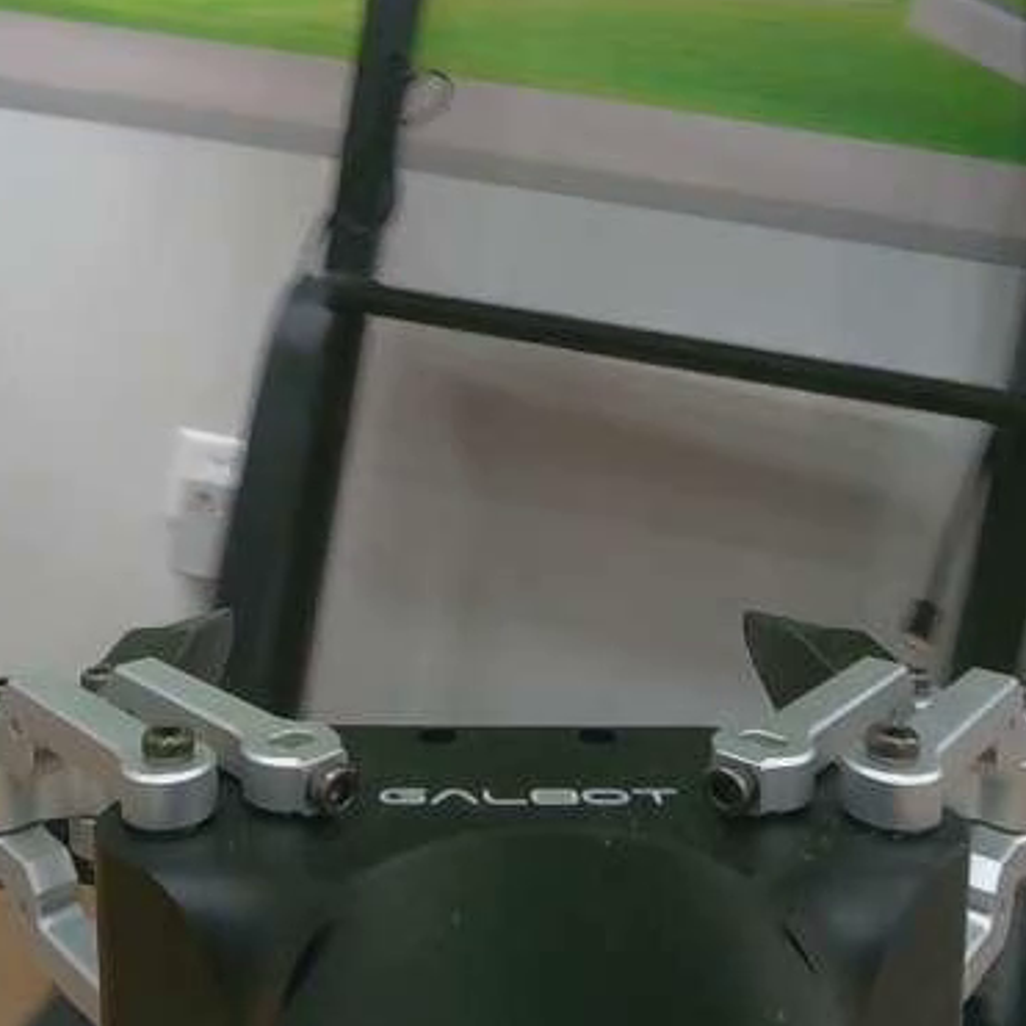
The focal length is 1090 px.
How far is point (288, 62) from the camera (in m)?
0.94
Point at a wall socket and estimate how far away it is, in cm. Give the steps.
Position in the image: (208, 460)
Opposite edges: (184, 573), (213, 435)
Size in the image = √((213 − 184)² + (573 − 435)²) = 141 px
Actual size ≈ 12.3 cm
Distance from the camera = focal length × actual size / size in the image = 1090 × 12.3 / 141 = 95.1 cm
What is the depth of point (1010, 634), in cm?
77.9
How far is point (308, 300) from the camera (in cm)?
71.8
